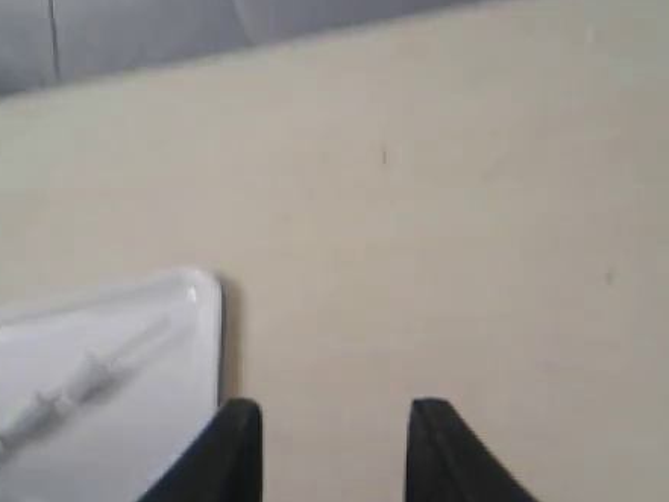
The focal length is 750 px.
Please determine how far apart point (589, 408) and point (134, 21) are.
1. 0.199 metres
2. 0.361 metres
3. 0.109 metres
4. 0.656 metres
4
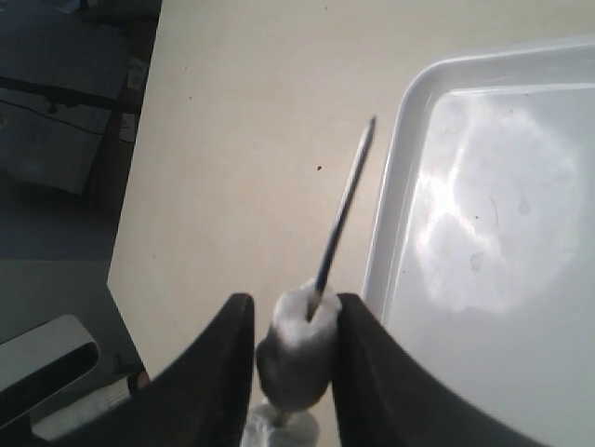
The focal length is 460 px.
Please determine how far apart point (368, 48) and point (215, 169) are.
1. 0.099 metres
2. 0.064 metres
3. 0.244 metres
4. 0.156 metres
3
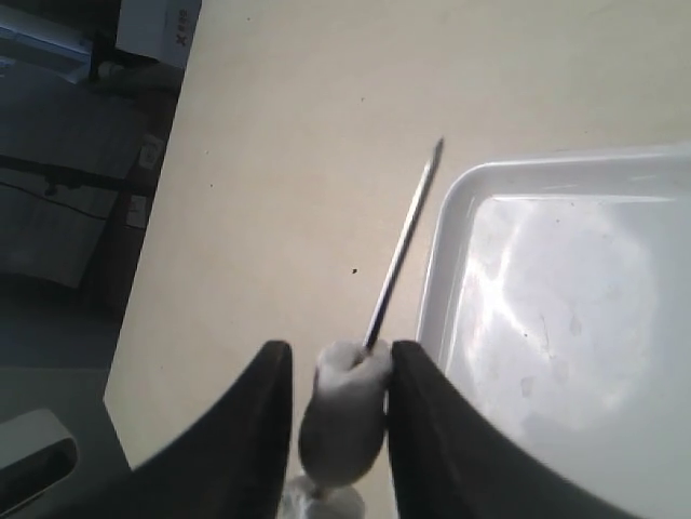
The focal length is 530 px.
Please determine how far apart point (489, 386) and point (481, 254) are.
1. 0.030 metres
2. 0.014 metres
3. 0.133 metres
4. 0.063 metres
4
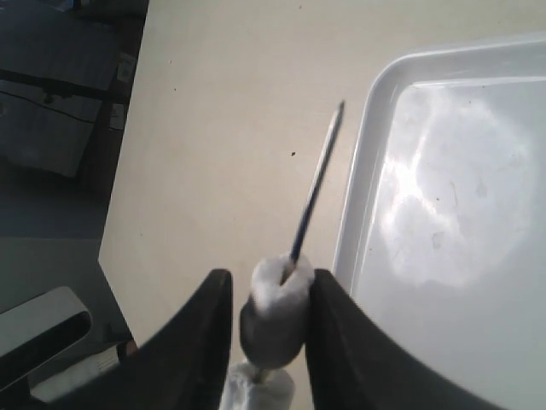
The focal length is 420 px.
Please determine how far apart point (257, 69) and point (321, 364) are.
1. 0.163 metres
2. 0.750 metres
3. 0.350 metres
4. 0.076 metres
3
